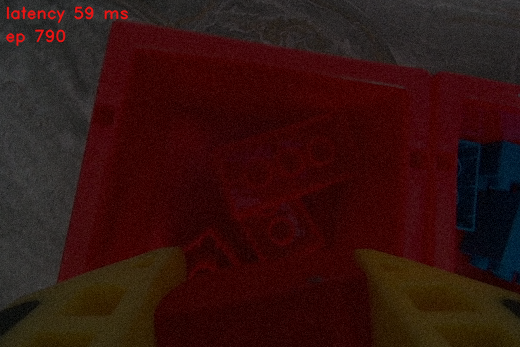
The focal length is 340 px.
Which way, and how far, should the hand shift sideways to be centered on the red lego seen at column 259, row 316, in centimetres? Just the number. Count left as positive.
+0.2
